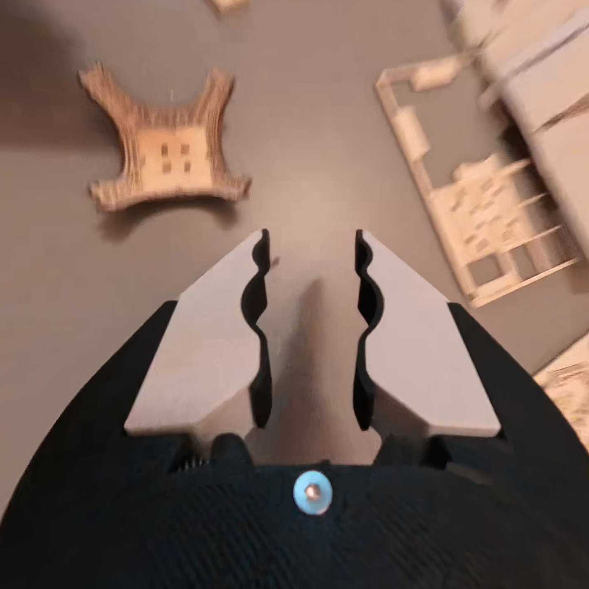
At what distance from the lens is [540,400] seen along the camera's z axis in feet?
0.220

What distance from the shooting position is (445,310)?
88 millimetres

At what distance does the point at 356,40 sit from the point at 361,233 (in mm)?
171

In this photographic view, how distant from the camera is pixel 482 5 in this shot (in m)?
0.208

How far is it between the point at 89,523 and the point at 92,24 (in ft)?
0.813

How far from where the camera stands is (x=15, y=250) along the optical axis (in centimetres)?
17.1

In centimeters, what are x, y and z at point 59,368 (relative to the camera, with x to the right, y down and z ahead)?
(-11.2, 3.3, 17.0)

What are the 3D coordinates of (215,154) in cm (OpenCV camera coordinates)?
(-4.4, -8.0, 18.1)

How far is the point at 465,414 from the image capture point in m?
0.065

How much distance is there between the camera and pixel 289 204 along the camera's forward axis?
0.195 meters

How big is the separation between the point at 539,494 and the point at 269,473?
0.142ft

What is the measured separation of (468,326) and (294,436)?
128 mm

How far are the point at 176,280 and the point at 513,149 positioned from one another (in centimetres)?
24.7

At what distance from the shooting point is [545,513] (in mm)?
53

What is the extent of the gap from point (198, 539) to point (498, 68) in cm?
30.0

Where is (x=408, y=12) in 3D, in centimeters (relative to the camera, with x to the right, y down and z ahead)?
(8.4, -20.8, 21.8)

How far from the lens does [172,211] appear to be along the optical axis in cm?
18.5

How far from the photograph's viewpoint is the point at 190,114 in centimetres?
17.9
